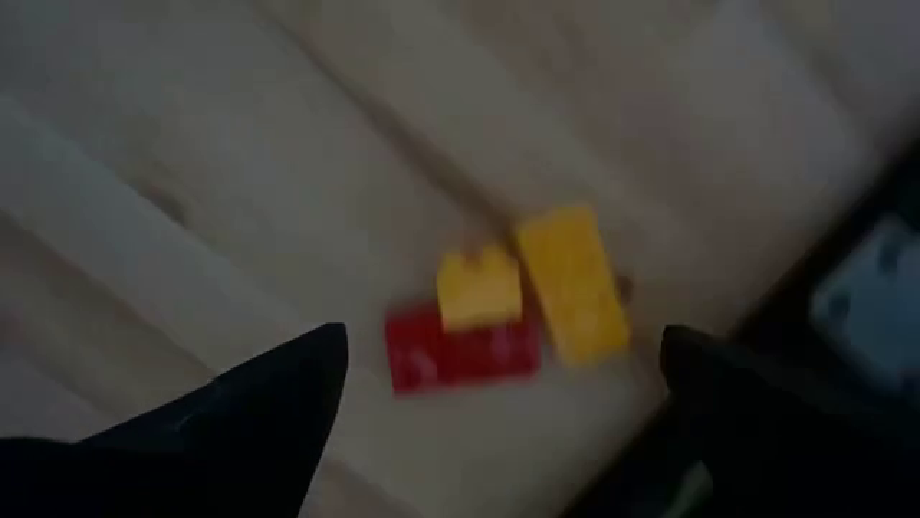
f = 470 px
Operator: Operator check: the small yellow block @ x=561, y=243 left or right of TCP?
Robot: Right
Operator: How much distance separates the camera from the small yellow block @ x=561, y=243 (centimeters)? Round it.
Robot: About 19 centimeters
